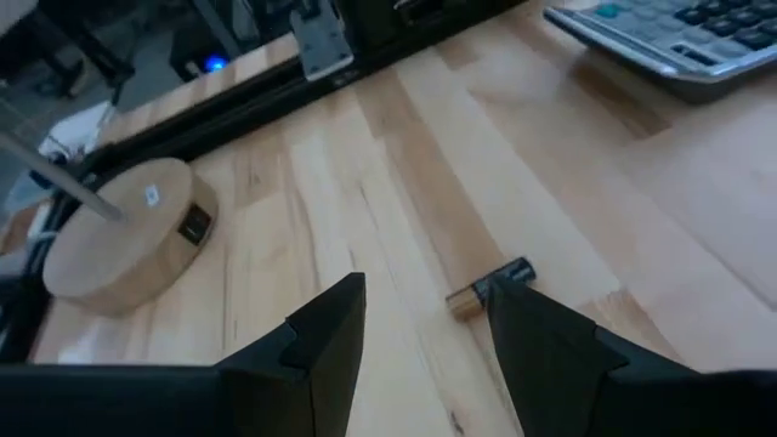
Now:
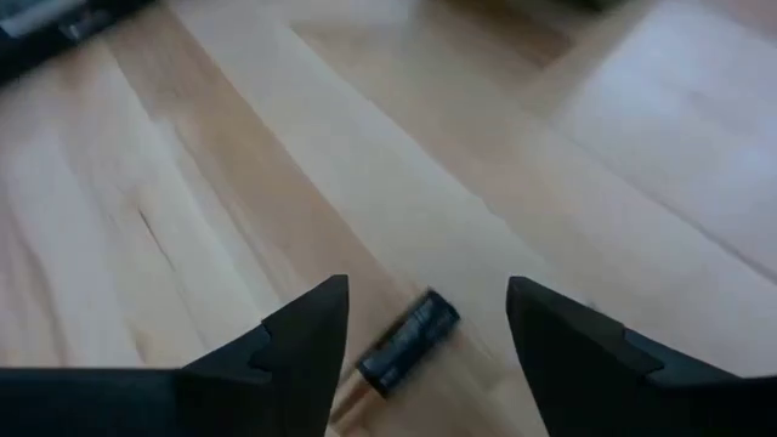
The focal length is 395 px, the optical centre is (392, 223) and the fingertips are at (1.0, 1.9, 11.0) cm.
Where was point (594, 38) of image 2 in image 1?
[686, 123]
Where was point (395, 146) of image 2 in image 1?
[520, 173]
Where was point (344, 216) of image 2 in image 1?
[478, 210]
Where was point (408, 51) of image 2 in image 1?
[545, 114]
